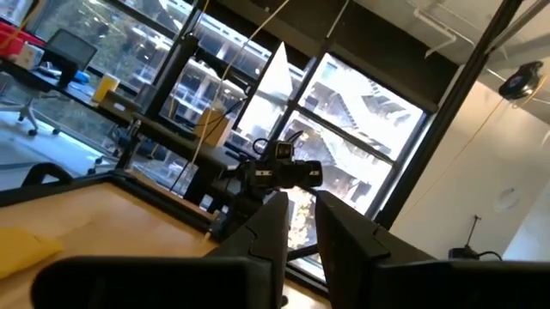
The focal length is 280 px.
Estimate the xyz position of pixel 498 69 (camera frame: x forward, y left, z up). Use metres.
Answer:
(2.873, -2.311, 0.925)

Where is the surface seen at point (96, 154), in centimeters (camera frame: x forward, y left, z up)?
(295.4, 193.5, 2.8)

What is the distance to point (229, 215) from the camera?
2.609 ft

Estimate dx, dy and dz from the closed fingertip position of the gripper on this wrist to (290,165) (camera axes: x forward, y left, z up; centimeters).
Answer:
(49.8, -1.7, 0.2)

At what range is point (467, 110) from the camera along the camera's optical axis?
304.9 centimetres

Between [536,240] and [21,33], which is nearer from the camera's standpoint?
[21,33]

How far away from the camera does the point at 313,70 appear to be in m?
3.040

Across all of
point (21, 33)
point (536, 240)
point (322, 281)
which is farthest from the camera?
point (536, 240)

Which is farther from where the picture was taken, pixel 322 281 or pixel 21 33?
pixel 21 33

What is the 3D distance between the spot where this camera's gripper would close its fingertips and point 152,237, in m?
0.603

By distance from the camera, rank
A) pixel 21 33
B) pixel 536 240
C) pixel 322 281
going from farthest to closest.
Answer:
pixel 536 240 > pixel 21 33 > pixel 322 281

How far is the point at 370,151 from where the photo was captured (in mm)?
3189

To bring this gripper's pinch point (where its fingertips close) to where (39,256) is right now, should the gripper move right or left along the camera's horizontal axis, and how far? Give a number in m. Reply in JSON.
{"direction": "left", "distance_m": 0.335}

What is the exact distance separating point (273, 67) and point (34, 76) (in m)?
1.609

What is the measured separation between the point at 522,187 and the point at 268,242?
4.113m

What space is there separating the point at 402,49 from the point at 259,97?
8.499 feet

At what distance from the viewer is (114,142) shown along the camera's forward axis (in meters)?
2.972

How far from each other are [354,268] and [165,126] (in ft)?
3.965

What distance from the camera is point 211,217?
887mm

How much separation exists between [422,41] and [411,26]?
0.813 ft

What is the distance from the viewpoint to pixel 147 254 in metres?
0.546

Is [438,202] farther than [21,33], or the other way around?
[438,202]

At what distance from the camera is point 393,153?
321.0 centimetres

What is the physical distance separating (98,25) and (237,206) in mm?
3306

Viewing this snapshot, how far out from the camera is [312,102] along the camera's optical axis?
3.136 meters

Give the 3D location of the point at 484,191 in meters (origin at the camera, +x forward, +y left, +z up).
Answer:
(3.100, -2.327, -0.386)

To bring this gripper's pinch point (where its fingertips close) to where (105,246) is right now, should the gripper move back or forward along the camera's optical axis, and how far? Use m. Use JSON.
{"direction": "forward", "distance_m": 0.389}
